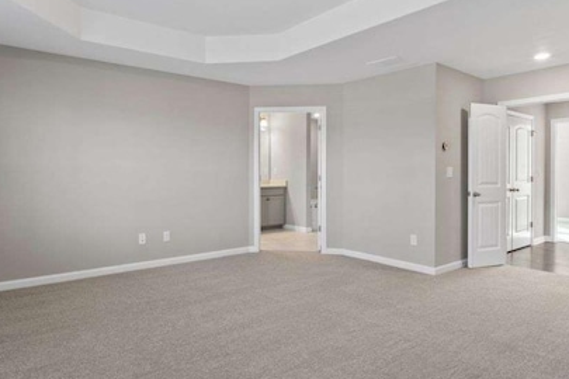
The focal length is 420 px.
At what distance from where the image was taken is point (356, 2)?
3.61 metres

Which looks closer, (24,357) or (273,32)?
(24,357)

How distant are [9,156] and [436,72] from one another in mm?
4696

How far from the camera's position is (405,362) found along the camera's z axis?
274 centimetres

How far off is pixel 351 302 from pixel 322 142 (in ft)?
9.10

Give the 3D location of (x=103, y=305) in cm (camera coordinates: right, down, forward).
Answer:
(-162, 102, 372)

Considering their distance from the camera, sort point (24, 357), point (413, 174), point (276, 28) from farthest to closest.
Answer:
point (413, 174), point (276, 28), point (24, 357)

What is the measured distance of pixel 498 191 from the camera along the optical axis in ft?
18.4

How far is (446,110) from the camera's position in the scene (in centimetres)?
509

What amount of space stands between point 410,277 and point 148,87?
379 cm

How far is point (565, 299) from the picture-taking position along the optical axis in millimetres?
4078

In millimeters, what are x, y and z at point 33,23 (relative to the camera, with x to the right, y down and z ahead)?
(-2094, -1387, 3329)

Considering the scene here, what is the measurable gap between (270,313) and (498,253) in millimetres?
3445

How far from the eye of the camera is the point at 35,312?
3.50 m

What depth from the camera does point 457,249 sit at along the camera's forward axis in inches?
210

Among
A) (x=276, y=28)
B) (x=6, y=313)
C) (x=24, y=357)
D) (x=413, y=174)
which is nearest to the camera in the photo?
(x=24, y=357)

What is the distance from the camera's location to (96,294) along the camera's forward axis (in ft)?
13.2

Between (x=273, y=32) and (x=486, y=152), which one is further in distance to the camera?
(x=486, y=152)

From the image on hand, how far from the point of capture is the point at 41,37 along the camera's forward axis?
3.68 m

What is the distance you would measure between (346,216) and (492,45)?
276 centimetres

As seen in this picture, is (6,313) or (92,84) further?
(92,84)

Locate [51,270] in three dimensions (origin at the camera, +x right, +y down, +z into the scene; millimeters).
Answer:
(-2479, 851, 4387)

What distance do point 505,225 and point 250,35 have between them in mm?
4044
